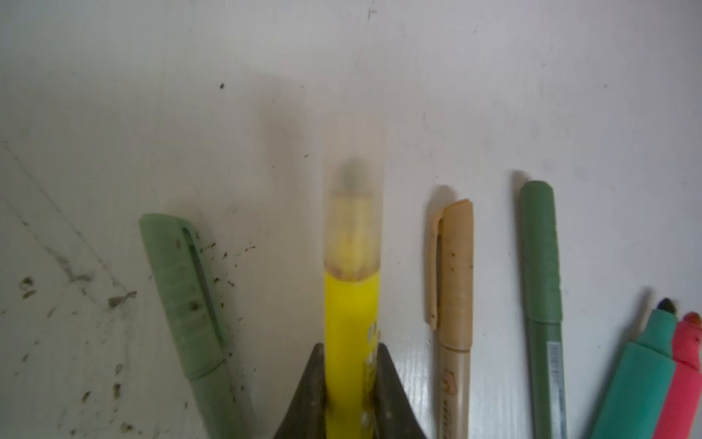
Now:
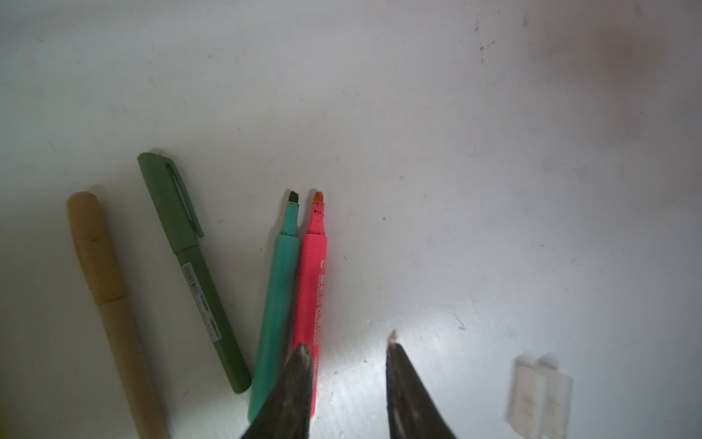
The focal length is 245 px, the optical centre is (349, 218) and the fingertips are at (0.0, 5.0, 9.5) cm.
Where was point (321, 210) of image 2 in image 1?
[699, 337]
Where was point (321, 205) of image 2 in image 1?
[698, 331]
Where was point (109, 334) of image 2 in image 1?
[457, 390]
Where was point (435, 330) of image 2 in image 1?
out of view
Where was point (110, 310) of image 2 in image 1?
[465, 363]
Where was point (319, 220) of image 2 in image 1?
[696, 350]
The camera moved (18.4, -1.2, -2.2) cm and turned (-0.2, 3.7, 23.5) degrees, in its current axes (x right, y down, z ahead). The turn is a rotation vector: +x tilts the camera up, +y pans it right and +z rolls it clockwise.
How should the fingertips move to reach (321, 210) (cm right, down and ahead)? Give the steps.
In image 1: (699, 337)
Lens distortion: small
Corrected for the turn = (699, 337) rotated by (0.2, -3.7, -23.5) degrees = (671, 192)
Shift in x = 671 - 321 = 350 px
Pixels from centre = 671 - 349 = 322 px
Depth = (focal length · move right - pixels from centre · move ahead) / shift = (245 · 18.4 - 322 · (-2.2)) / 350 = (4508 - (-708.4)) / 350 = 5216.4 / 350 = 14.9 cm
Right of the camera = (x - centre x) · depth / focal length = (321 - 349) · 14.9 / 245 = -1.7 cm
Down from the camera = (y - centre y) · depth / focal length = (210 - 218) · 14.9 / 245 = -0.5 cm
From the fingertips = (right, down, depth) - fingertips = (-1.7, -0.5, 14.9) - (0.0, 5.0, 9.5) = (-1.7, -5.5, 5.4) cm
Would closing now pinch that exact spot? no
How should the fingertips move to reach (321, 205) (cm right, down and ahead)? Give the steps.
In image 1: (698, 331)
Lens distortion: small
Corrected for the turn = (698, 331) rotated by (0.2, -3.7, -23.5) degrees = (668, 188)
Shift in x = 668 - 321 = 347 px
Pixels from centre = 668 - 349 = 319 px
Depth = (focal length · move right - pixels from centre · move ahead) / shift = (245 · 18.4 - 319 · (-2.2)) / 347 = (4508 - (-701.8)) / 347 = 5209.8 / 347 = 15.0 cm
Right of the camera = (x - centre x) · depth / focal length = (321 - 349) · 15.0 / 245 = -1.7 cm
Down from the camera = (y - centre y) · depth / focal length = (205 - 218) · 15.0 / 245 = -0.8 cm
From the fingertips = (right, down, depth) - fingertips = (-1.7, -0.8, 15.0) - (0.0, 5.0, 9.5) = (-1.7, -5.8, 5.5) cm
Would closing now pinch that exact spot? no
